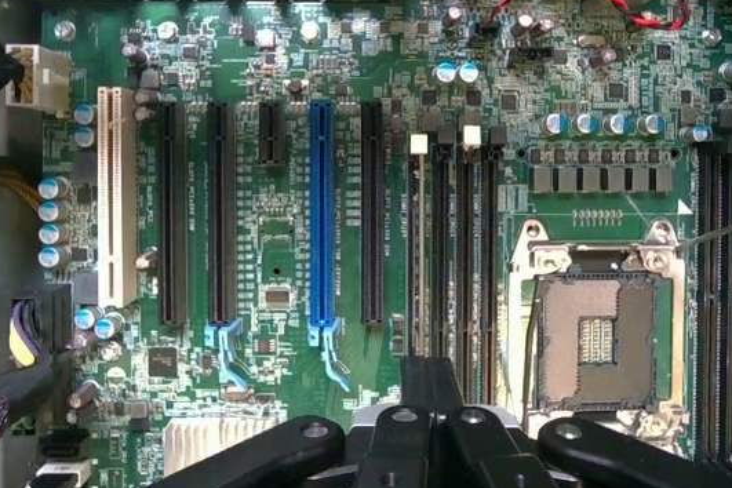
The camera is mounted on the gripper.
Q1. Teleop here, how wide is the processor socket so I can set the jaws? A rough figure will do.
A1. About 0.05m, judging by the image.

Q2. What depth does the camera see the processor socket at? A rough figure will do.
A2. The processor socket sits about 0.23m away.

